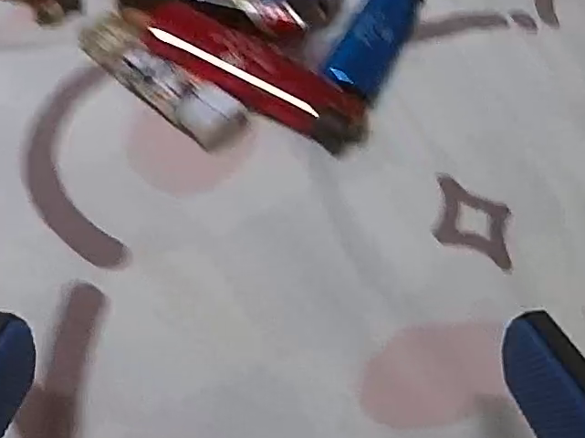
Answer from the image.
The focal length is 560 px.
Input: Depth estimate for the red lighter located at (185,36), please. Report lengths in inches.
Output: 7.4 in.
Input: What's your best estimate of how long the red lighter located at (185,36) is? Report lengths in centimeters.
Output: 8.3 cm.
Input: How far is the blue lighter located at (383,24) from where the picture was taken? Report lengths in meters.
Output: 0.209 m.
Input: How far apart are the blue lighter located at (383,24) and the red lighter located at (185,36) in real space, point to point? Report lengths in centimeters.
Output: 7.7 cm.
